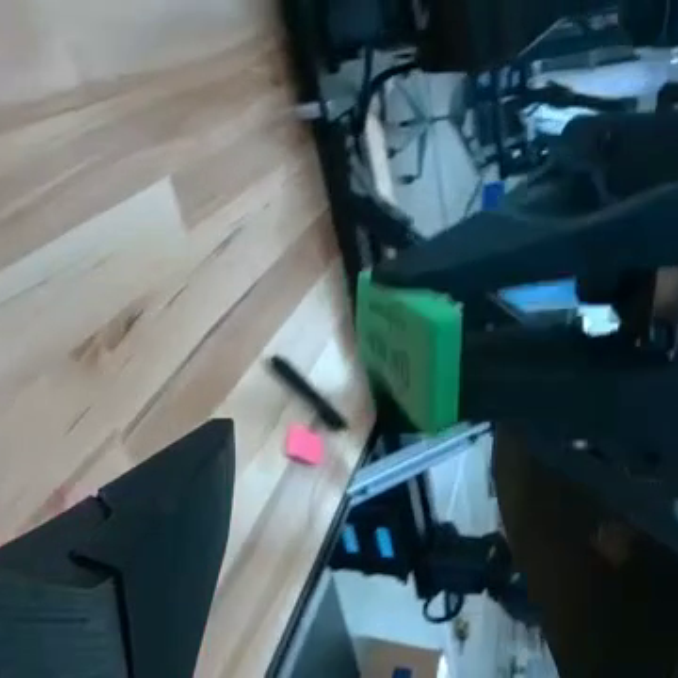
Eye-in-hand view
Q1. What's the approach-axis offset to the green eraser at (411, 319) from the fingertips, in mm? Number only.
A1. 29

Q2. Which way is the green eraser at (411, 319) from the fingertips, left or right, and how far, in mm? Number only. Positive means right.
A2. 9

